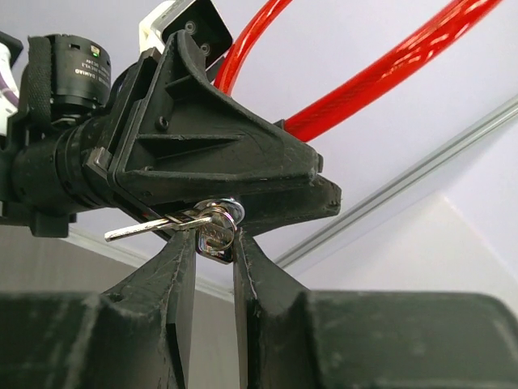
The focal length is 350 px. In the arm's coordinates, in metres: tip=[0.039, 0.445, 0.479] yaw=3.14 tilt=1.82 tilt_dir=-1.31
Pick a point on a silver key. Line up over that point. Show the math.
Silver key: at (215, 230)
Spot straight below the gripper: (214, 235)
Gap right in the image ≈ -0.004 m
Gap up in the image ≈ -0.005 m
Image right, in the arm's axes = (cos(yaw), sin(yaw)) = (cos(3.14), sin(3.14)) = (-1.000, 0.002)
Image up, in the arm's axes = (-sin(yaw), cos(yaw)) = (-0.002, -1.000)
Move = gap right × image right + gap up × image up = -0.004 × (-1.000, 0.002) + (-0.005) × (-0.002, -1.000) = (0.004, 0.005) m
Target = tip + move = (0.039, 0.445) + (0.004, 0.005) = (0.043, 0.450) m
Distance to move = √(0.004² + 0.005²) = 0.006 m
Lined up already (within 0.02 m)? 0.006 < 0.02, so yes
